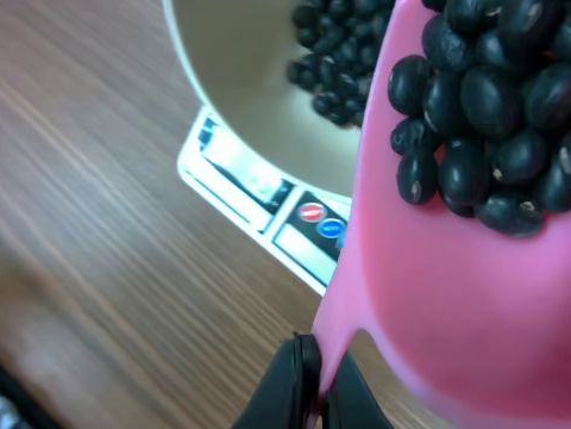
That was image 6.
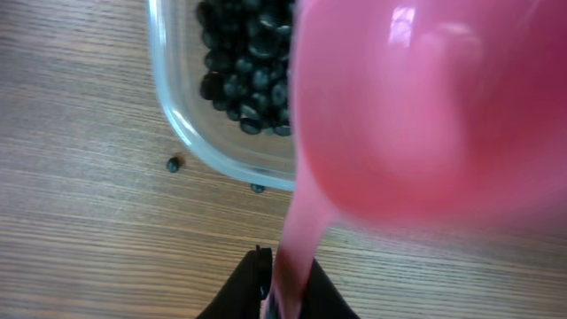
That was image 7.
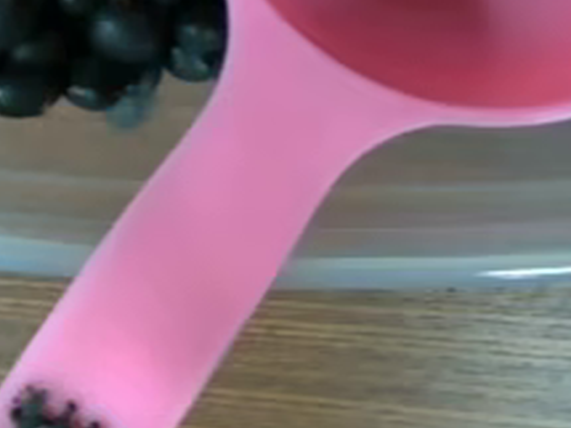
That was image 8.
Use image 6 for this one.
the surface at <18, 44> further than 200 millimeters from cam Yes
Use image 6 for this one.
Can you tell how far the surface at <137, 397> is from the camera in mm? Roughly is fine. Approximately 310 millimeters
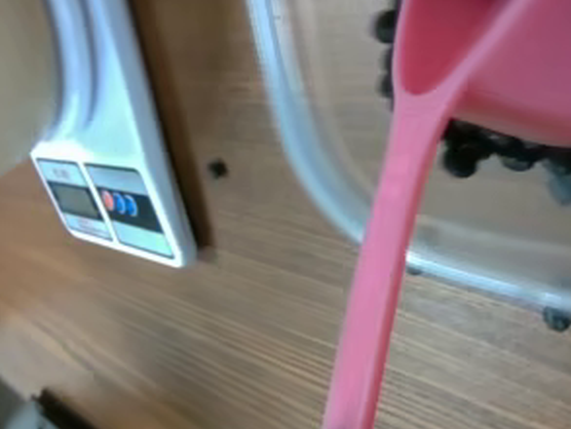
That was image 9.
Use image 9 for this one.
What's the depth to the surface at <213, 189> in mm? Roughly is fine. Approximately 336 millimeters
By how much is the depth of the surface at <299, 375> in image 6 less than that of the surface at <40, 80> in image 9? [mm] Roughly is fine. 236 millimeters
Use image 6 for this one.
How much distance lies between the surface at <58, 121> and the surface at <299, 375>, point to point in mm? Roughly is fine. Approximately 302 millimeters
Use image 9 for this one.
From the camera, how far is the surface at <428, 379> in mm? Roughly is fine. Approximately 265 millimeters
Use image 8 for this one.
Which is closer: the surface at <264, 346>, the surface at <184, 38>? The surface at <184, 38>
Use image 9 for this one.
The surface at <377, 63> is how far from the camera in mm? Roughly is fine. Approximately 227 millimeters
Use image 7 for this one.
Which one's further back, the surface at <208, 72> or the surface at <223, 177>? The surface at <223, 177>
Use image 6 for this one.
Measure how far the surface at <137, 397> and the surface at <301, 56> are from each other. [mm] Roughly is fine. Approximately 280 millimeters
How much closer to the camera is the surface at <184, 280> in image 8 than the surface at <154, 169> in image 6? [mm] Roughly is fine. 179 millimeters
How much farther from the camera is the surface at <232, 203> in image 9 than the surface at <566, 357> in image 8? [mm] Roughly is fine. 122 millimeters
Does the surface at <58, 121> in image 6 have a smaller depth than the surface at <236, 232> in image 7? No
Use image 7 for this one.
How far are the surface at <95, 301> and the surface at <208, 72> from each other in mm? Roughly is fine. Approximately 271 millimeters
